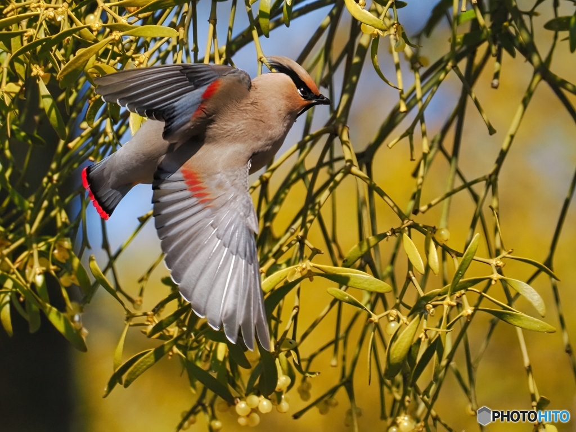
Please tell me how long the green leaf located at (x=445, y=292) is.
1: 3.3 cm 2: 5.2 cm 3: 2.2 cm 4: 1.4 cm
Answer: 2
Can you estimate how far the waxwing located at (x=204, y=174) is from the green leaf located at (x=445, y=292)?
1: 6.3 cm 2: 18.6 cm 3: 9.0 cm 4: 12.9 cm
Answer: 2
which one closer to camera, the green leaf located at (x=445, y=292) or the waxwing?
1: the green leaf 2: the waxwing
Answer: 1
